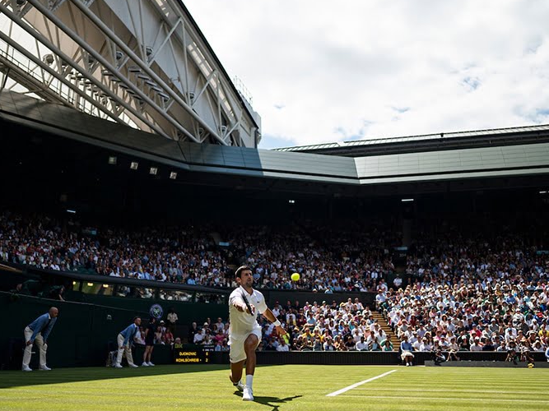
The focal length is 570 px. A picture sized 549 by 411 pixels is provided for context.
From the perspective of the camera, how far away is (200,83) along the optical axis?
103 ft

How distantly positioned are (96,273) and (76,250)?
2628mm

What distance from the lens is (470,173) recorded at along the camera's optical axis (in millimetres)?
34090

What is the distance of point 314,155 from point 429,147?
41.1 ft

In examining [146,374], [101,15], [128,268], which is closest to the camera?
[146,374]

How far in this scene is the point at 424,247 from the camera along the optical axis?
125ft

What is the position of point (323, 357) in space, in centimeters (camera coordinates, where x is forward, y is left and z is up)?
(2551, -217, -684)

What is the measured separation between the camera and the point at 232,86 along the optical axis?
3314 centimetres

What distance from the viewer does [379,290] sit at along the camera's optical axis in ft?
109

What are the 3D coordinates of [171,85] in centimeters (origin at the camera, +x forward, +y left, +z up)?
(2803, 509, 596)

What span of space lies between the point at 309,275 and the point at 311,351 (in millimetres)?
9483

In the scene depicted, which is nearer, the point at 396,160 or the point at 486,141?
the point at 396,160

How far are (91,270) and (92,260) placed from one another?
1.38 meters

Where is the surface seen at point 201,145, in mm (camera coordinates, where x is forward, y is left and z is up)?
(34002, 4392, 3626)

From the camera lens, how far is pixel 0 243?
2477 cm

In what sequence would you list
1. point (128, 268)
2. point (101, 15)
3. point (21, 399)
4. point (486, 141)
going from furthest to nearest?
1. point (486, 141)
2. point (128, 268)
3. point (101, 15)
4. point (21, 399)

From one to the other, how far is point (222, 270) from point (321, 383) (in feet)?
79.8

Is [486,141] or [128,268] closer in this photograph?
[128,268]

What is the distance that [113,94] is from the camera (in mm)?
25256

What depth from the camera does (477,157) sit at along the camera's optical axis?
34552 millimetres

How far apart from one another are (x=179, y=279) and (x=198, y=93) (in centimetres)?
1025

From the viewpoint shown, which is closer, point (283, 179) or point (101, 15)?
point (101, 15)

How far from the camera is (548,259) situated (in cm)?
3360
